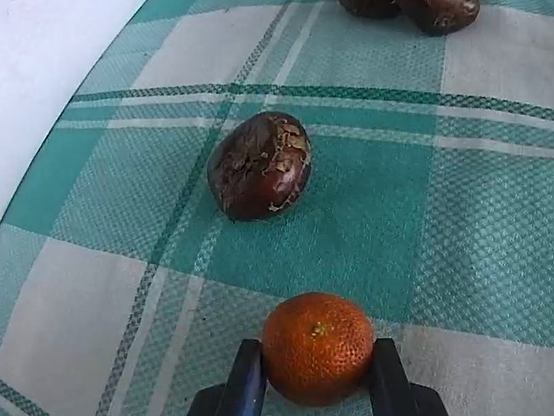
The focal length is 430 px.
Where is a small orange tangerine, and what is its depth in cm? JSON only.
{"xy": [317, 357], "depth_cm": 10.7}
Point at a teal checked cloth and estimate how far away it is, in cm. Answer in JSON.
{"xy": [516, 218], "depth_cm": 13.3}
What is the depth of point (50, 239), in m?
0.186
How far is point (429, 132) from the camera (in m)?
0.159
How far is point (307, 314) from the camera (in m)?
0.112
